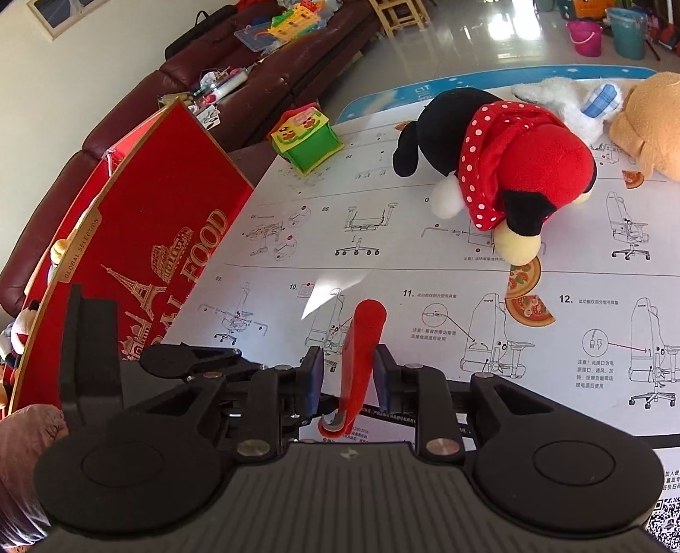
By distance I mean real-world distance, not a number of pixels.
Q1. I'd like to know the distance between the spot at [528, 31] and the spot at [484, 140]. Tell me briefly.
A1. My estimate is 2.165 m.

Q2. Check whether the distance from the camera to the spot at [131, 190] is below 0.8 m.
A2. yes

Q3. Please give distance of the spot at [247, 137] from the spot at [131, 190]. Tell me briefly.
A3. Somewhere around 1.109 m.

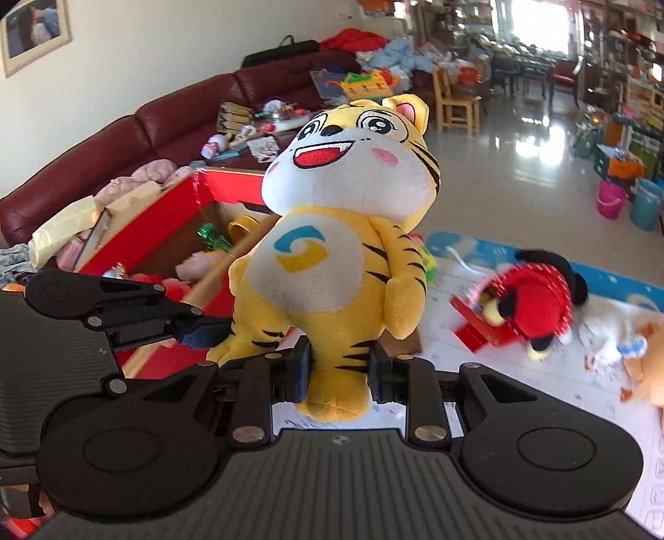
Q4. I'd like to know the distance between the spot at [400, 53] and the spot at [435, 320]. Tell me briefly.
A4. My estimate is 2.645 m.

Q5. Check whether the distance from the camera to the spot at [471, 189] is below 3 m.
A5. yes

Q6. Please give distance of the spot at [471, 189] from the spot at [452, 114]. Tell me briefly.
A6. Somewhere around 1.286 m.

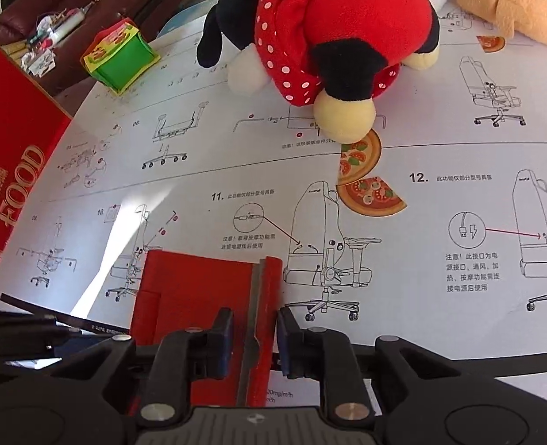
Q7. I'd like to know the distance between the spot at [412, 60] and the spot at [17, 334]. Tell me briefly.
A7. My estimate is 0.309 m.

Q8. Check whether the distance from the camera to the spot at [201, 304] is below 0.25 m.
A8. yes

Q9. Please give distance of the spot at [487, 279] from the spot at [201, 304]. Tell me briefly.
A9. Somewhere around 0.144 m.

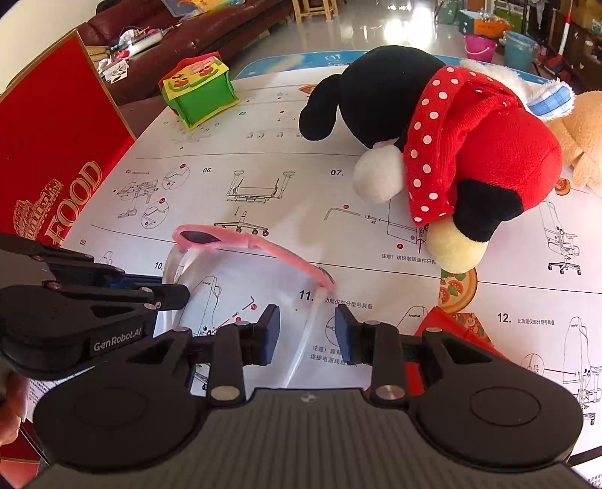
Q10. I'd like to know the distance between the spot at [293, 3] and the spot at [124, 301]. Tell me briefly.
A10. My estimate is 2.781 m.

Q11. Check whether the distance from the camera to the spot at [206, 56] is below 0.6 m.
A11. yes

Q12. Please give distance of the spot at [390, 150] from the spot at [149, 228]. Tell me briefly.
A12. Somewhere around 0.229 m.

